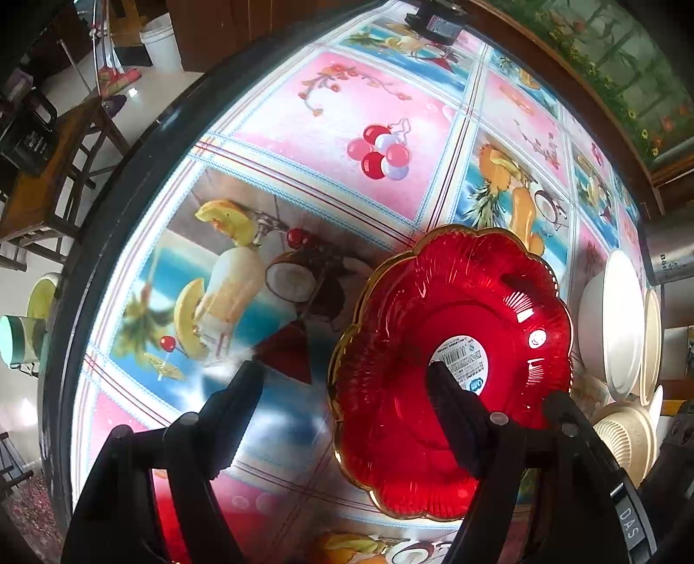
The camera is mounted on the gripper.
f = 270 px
The range from the camera to the red plate at 456,347 is 14 centimeters.
From the viewpoint of this photo, the fruit-print tablecloth at 329,113 is 15 centimeters away.
The spot at pixel 538,252 has a depth from the camera of 16 centimeters.
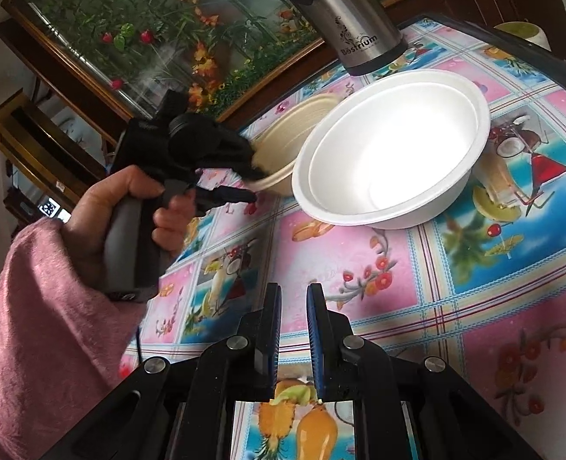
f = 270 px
The range from the camera to the spot at pixel 248,345 is 8 centimeters.
From the viewpoint of this photo, the spot at pixel 353,260 is 19 centimeters away.
The spot at pixel 73,164 has a depth from the camera of 179 centimeters.
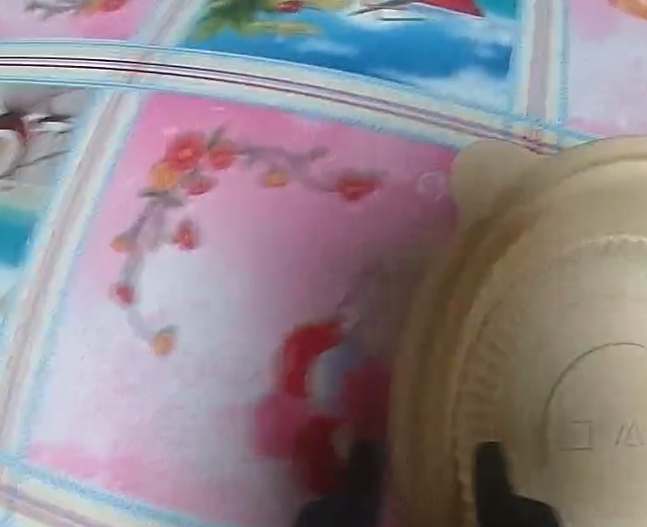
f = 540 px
The range from the camera to the spot at pixel 70,147 is 17 centimeters.
From the viewpoint of this photo, the spot at pixel 26,27 is 20 centimeters away.
The spot at pixel 551,96 has a depth from the camera of 18 centimeters.
